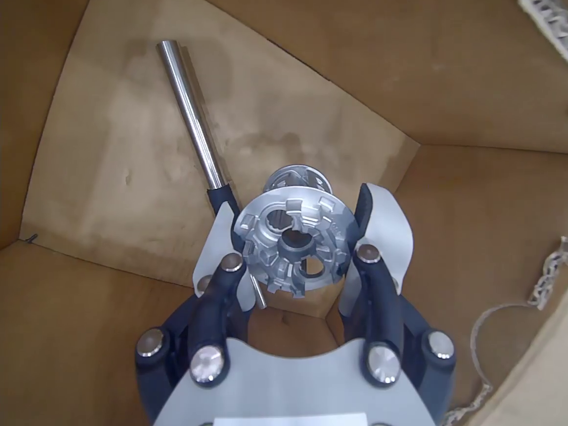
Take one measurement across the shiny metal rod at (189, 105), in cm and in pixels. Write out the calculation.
Actual span ~ 10.8 cm
Edge pixels: (166, 40), (219, 187)
Span in the image = sqrt((219 - 166)**2 + (187 - 40)**2) = 156 px
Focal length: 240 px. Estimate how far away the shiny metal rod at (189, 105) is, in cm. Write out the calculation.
Depth = focal length * actual span / span in the image = 240 * 10.8 / 156 = 16.6 cm
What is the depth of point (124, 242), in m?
0.194
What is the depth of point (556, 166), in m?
0.134
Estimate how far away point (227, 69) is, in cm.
17.8
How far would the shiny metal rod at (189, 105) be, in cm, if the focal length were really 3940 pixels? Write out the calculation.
Depth = focal length * actual span / span in the image = 3940 * 10.8 / 156 = 272.8 cm
